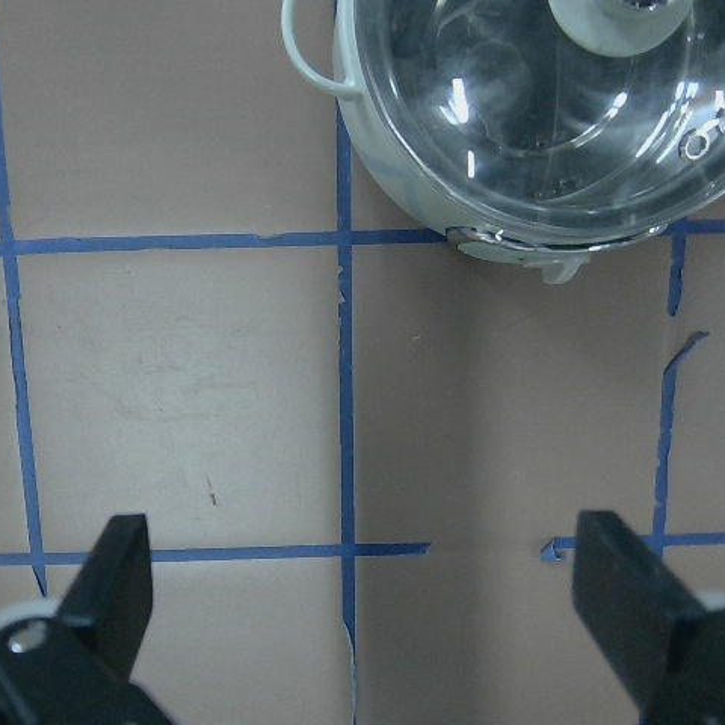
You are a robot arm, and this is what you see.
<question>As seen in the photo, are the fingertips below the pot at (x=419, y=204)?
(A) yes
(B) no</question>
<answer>A</answer>
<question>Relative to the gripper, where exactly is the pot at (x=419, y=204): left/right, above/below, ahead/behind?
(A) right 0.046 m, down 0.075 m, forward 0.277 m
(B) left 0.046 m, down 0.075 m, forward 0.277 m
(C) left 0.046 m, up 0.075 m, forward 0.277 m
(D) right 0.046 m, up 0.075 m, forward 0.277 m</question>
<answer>D</answer>
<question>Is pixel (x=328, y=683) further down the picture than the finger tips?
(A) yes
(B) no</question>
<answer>A</answer>
